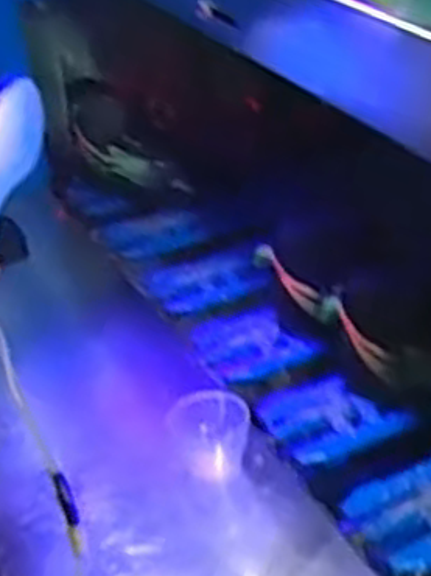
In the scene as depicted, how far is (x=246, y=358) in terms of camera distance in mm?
1040

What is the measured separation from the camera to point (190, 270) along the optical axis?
1.179 metres

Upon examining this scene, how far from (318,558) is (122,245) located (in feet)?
1.984

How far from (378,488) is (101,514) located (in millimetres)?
230

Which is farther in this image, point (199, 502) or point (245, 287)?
point (245, 287)

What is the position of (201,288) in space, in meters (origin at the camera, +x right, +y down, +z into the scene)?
(-0.015, 0.001, 1.156)

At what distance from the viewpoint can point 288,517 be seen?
80.1cm

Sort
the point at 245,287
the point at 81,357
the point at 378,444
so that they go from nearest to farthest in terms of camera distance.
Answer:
the point at 378,444
the point at 245,287
the point at 81,357

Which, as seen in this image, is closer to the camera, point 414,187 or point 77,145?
point 414,187

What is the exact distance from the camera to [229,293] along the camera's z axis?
1162 mm

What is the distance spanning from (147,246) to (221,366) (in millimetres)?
285

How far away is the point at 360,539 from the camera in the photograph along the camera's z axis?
813 millimetres

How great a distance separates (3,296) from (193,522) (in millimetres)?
606

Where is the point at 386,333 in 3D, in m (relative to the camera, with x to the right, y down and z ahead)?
(0.153, 0.041, 0.922)

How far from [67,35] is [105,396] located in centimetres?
54.1

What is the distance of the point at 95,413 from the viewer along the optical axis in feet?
5.065

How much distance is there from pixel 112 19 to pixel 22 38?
0.375ft

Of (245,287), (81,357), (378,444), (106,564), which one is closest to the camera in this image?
(106,564)

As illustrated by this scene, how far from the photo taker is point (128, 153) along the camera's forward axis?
4.344ft

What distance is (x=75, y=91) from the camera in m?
1.310

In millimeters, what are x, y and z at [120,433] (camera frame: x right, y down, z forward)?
(-140, 215, 1563)

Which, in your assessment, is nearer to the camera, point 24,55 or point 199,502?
point 199,502

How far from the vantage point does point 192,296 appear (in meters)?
1.143
